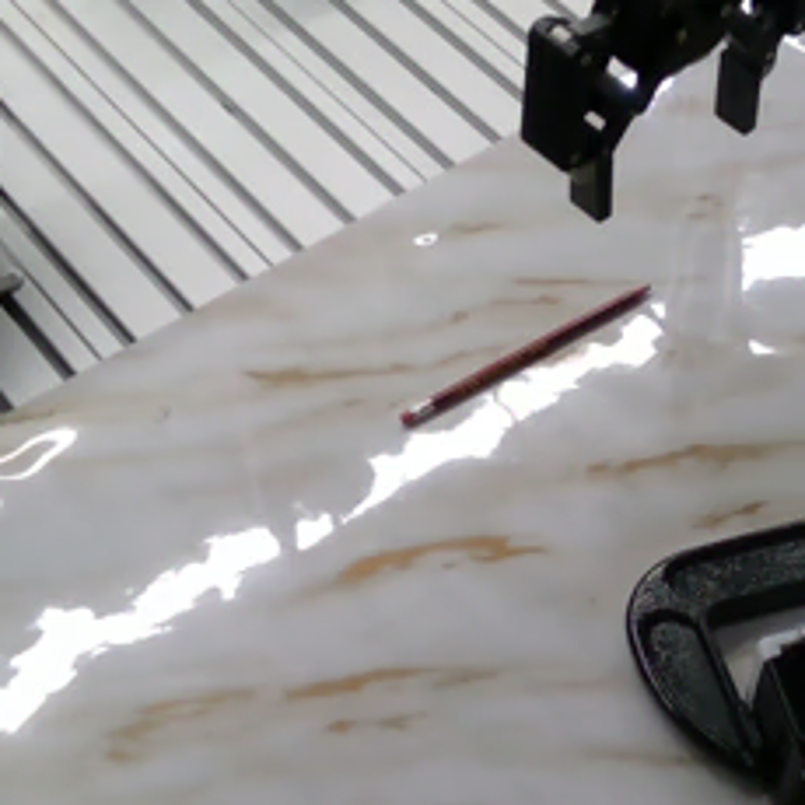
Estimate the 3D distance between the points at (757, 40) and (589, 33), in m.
0.095
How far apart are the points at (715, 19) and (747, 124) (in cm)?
7.8
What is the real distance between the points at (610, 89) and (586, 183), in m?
0.046
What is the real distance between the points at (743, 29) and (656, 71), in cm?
5.1
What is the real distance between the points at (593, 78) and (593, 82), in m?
0.001
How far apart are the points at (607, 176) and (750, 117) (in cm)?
9.0
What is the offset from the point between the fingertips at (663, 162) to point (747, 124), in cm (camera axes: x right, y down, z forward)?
4.0, -2.0, 1.0
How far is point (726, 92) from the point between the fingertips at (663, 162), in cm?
4.7
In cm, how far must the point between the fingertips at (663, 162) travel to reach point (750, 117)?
4.7
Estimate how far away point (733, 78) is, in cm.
74.6
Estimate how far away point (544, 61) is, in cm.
64.9
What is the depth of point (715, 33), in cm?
69.3
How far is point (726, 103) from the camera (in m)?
0.760
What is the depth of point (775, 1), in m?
0.733
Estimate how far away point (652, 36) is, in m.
0.664
